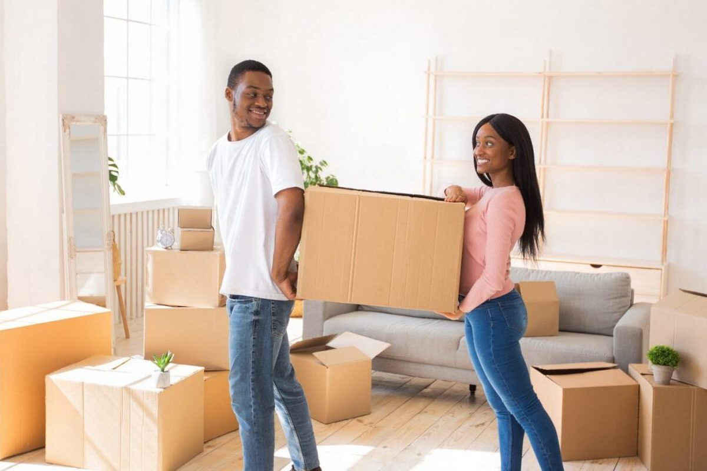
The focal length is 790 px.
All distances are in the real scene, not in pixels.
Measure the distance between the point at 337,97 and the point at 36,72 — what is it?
3.05 m

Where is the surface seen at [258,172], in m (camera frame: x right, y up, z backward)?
(-0.27, 0.18, -2.30)

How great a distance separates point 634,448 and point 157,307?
6.88ft

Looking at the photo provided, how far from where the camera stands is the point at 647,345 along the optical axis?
364cm

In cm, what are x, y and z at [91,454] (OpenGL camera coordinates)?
(-101, -84, -305)

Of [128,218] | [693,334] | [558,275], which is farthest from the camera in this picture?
[128,218]

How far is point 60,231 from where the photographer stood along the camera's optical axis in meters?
4.24

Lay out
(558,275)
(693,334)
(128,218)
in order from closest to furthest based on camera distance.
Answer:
1. (693,334)
2. (558,275)
3. (128,218)

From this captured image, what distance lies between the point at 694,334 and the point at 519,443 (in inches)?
35.5

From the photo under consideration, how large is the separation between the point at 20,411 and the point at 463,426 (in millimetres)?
1914

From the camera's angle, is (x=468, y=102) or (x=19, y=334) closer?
(x=19, y=334)

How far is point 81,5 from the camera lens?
425cm

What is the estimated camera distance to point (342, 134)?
22.3 feet

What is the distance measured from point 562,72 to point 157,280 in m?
3.86

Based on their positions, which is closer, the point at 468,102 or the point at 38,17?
the point at 38,17

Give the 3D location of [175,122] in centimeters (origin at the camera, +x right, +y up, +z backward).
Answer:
(-148, 94, -657)

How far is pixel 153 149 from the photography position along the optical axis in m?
6.39

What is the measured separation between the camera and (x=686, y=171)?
19.0ft

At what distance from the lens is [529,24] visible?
6.14 metres

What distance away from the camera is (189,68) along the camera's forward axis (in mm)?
6516

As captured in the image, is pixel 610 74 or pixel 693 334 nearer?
pixel 693 334

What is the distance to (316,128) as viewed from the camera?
6863mm

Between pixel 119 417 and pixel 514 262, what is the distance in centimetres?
362
